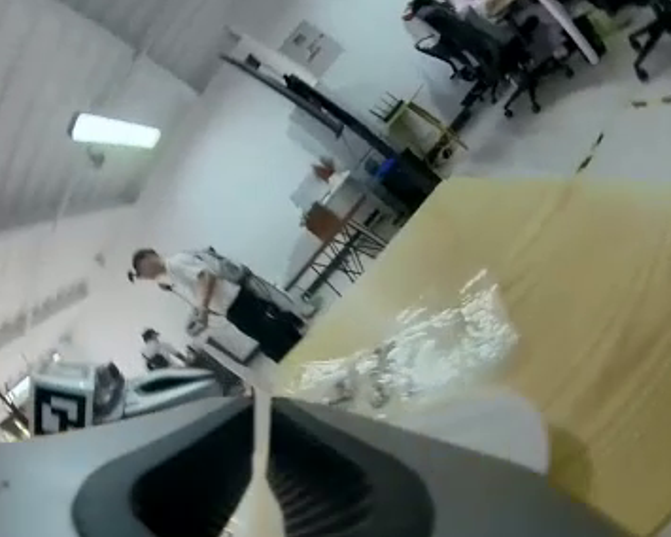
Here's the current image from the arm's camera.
> Nearer to camera: the surface at (284, 87), or the bag at (420, 343)?
bag at (420, 343)
> How far away from the viewer does the surface at (142, 316) sit? Answer in feet. Just the number.
12.2
> Judge whether the surface at (227, 216) lies more than 20 feet away from the camera. Write 1 for yes and 0 for no.
0
> what is distance of the surface at (303, 121) to the camera
Answer in feet. Just the number.
8.3
> How far does the surface at (361, 409) lie from the point of view of this shot? Answer in feet. Just the number.
1.2
> Let me check the distance from the surface at (214, 57) to the bag at (420, 343). Answer in feet. Just the number.
13.0
> depth from camera for the surface at (214, 57)
Answer in feet. Just the number.
9.2
> The surface at (371, 256) is how far from the camera? Answer in feet. Just the number.
9.3
